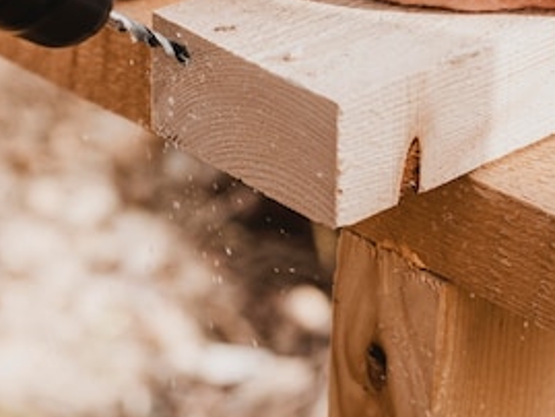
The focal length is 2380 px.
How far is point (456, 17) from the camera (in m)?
0.987
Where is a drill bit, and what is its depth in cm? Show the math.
Pixel: (147, 36)
Opposite edges: (108, 15), (188, 58)
Size in pixels = sqrt((188 - 108)^2 + (58 - 15)^2) = 91 px
True size: about 3.8 cm
Depth = focal length * true size / size in pixels = 2380 * 3.8 / 91 = 99.4 cm
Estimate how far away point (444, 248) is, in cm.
97.8
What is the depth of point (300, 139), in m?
0.930
